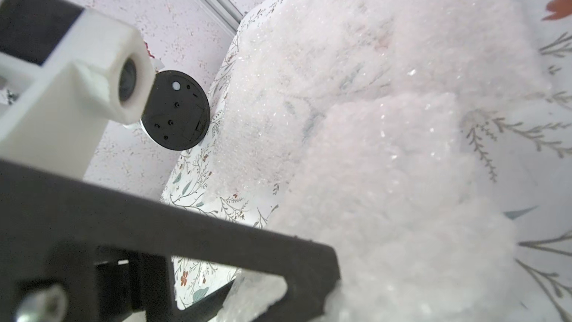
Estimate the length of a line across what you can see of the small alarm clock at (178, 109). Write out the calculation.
Physical span ≈ 11.9 cm
Endpoints: (166, 148), (190, 76)
Span in the image = √((190 - 166)² + (148 - 76)²) = 76 px
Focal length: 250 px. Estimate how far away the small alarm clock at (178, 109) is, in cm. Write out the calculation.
Distance = focal length × physical span / span in the image = 250 × 11.9 / 76 = 39.1 cm
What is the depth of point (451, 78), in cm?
16.5
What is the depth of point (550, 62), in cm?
13.0
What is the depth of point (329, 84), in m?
0.252
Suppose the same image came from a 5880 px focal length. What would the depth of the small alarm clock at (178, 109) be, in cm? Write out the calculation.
Distance = focal length × physical span / span in the image = 5880 × 11.9 / 76 = 920.7 cm
